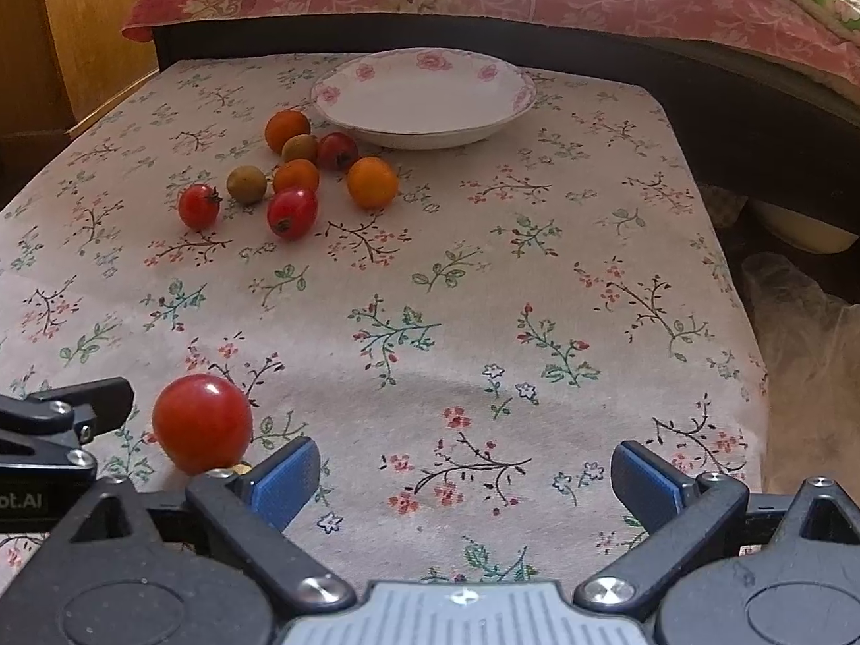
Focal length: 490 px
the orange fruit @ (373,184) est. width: 3.1 centimetres
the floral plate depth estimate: 39.6 centimetres
